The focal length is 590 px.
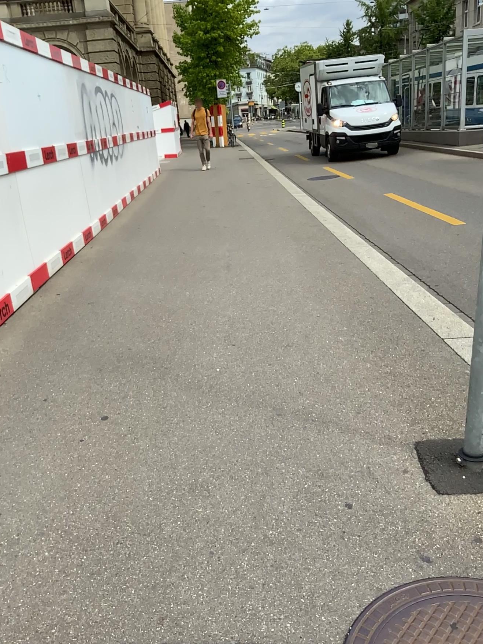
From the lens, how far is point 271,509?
2087 mm

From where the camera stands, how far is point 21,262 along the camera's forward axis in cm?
469

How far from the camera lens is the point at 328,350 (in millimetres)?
3442

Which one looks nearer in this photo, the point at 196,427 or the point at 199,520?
the point at 199,520

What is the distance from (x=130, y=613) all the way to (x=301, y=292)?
319cm

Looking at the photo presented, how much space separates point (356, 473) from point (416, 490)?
9.2 inches

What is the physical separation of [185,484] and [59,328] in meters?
2.15

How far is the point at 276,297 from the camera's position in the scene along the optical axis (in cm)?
447

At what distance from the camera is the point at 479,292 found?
2011mm

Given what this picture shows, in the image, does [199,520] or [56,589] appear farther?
[199,520]

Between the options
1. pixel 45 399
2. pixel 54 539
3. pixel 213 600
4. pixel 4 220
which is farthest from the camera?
pixel 4 220

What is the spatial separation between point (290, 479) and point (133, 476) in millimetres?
614

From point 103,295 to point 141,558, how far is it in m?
3.11

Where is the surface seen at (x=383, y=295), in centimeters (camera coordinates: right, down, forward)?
(108, -20, 446)

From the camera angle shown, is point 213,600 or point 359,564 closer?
point 213,600

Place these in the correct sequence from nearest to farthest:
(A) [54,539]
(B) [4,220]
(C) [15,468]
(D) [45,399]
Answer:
(A) [54,539] → (C) [15,468] → (D) [45,399] → (B) [4,220]

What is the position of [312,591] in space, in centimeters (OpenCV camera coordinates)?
(21, 80, 172)

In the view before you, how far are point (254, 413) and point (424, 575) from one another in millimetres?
1157

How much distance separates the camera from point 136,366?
3340mm

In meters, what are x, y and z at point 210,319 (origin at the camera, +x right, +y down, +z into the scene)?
(-0.21, -0.01, 4.05)

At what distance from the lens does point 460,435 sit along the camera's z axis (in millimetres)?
2512

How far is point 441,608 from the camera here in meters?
1.65

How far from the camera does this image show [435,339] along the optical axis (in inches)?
141
